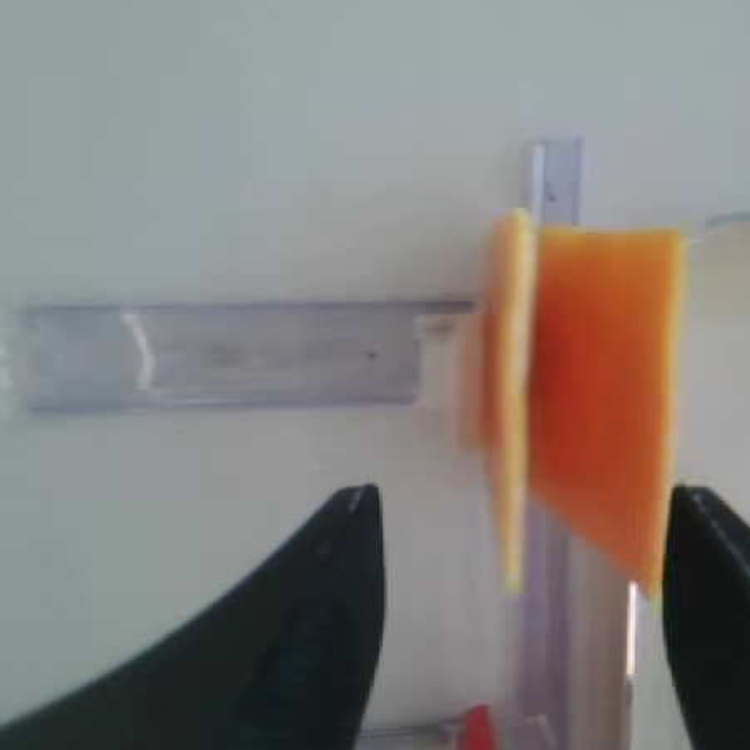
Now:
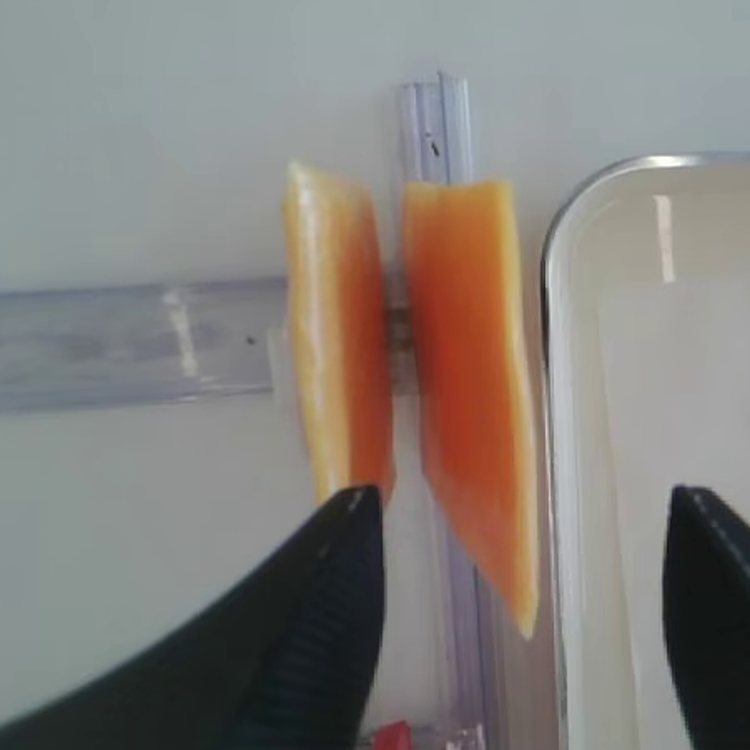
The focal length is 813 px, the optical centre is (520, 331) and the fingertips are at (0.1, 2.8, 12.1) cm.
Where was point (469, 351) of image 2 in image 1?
[617, 365]
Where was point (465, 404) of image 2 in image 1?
[603, 410]
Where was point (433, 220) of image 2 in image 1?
[576, 257]
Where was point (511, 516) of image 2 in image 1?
[649, 508]
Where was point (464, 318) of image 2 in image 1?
[616, 337]
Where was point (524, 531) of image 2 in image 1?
[660, 522]
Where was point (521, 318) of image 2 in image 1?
[679, 339]
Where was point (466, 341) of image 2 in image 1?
[615, 356]
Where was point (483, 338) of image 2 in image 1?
[637, 354]
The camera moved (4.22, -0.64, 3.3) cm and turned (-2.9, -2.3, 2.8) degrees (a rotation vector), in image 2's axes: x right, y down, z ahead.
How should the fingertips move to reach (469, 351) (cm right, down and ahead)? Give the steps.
In image 1: (617, 365)
Lens distortion: small
With the camera's turn undone = (617, 365) rotated by (2.9, 2.3, -2.8) degrees = (651, 318)
Disparity in x = 651 − 469 = 182 px
Pixels from centre = 651 − 520 = 131 px
Depth = (focal length × move right − pixels from centre × move ahead) ÷ disparity = (813 × 4.22 − 131 × 3.3) ÷ 182 = (3430.86 − 432.3) ÷ 182 = 2998.56 ÷ 182 = 16.5 cm
Right of the camera = (x − centre x) × depth ÷ focal length = (469 − 520) × 16.5 ÷ 813 = -1.0 cm
Down from the camera = (y − centre y) × depth ÷ focal length = (351 − 331) × 16.5 ÷ 813 = 0.4 cm
From the fingertips = (right, down, depth) − fingertips = (-1.0, 0.4, 16.5) − (0.1, 2.8, 12.1) = (-1.1, -2.4, 4.4) cm
Between the fingers? no
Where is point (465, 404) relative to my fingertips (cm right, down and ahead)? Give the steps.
In image 1: (603, 410)
Lens distortion: small
With the camera's turn undone = (603, 410) rotated by (2.9, 2.3, -2.8) degrees = (639, 364)
Disparity in x = 639 − 465 = 174 px
Pixels from centre = 639 − 520 = 119 px
Depth = (focal length × move right − pixels from centre × move ahead) ÷ disparity = (813 × 4.22 − 119 × 3.3) ÷ 174 = (3430.86 − 392.7) ÷ 174 = 3038.16 ÷ 174 = 17.5 cm
Right of the camera = (x − centre x) × depth ÷ focal length = (465 − 520) × 17.5 ÷ 813 = -1.2 cm
Down from the camera = (y − centre y) × depth ÷ focal length = (404 − 331) × 17.5 ÷ 813 = 1.6 cm
From the fingertips = (right, down, depth) − fingertips = (-1.2, 1.6, 17.5) − (0.1, 2.8, 12.1) = (-1.3, -1.2, 5.4) cm
Between the fingers? no
